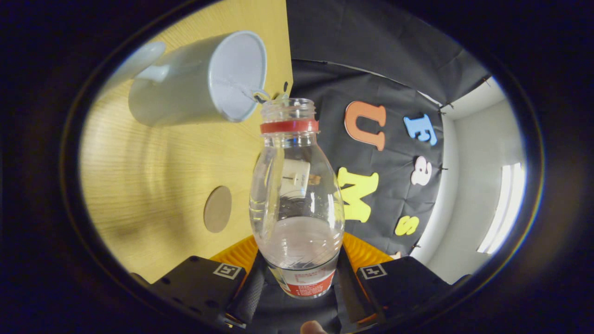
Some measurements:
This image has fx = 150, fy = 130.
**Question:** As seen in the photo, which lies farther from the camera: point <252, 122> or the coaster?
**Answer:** point <252, 122>

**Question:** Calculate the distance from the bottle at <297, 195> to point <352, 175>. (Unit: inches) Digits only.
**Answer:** 32.4

